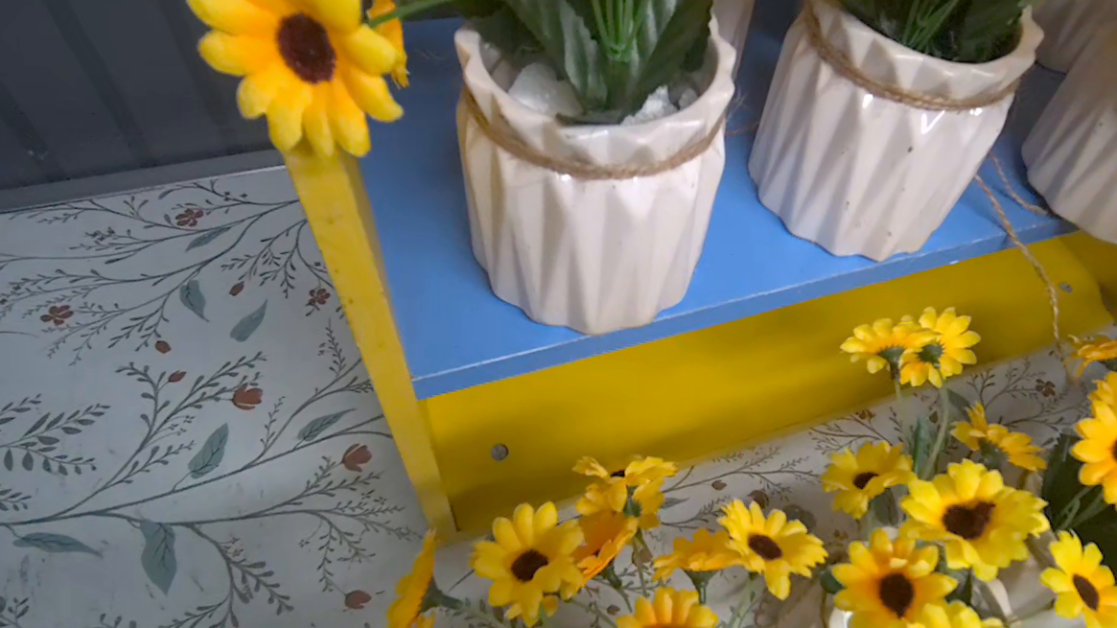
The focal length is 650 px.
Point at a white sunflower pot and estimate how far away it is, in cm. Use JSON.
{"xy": [883, 122], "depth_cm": 22.9}
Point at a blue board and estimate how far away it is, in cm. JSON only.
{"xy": [468, 337], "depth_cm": 23.1}
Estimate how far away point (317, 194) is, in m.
0.153
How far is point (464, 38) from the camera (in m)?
0.189
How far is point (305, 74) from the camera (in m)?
0.125
